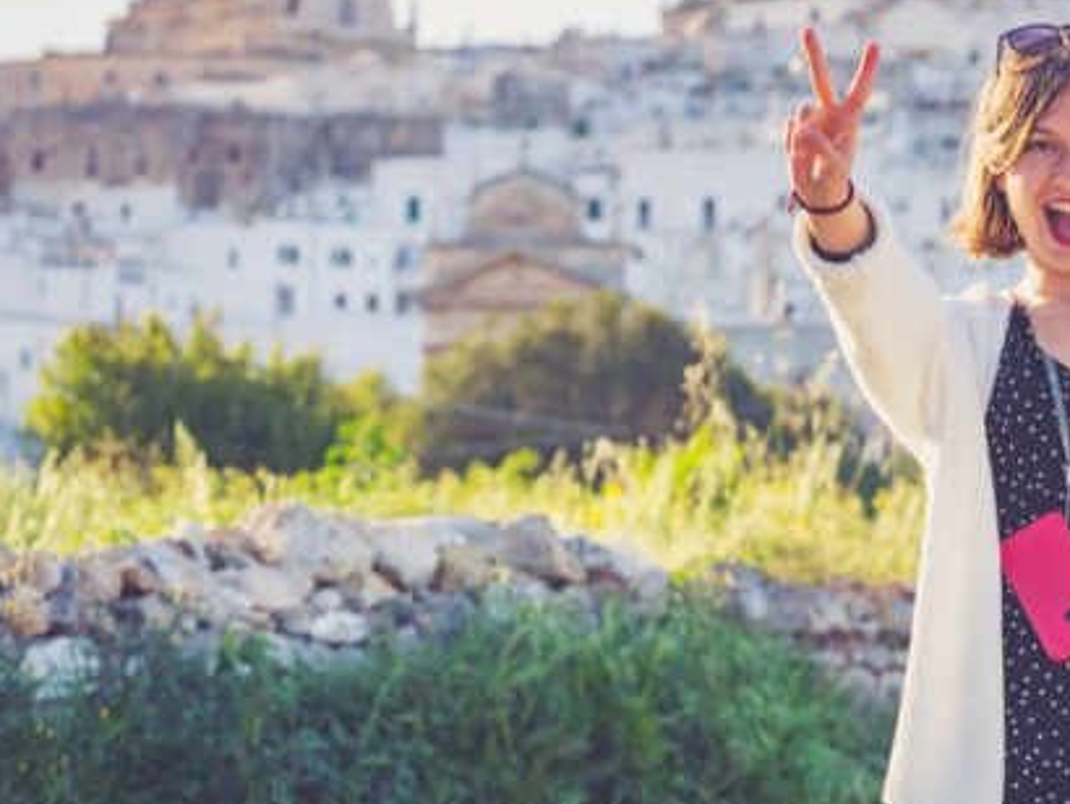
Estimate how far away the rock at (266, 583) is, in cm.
681.2
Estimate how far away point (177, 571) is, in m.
6.625
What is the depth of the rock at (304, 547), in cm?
699.2
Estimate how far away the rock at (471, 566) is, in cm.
731.2
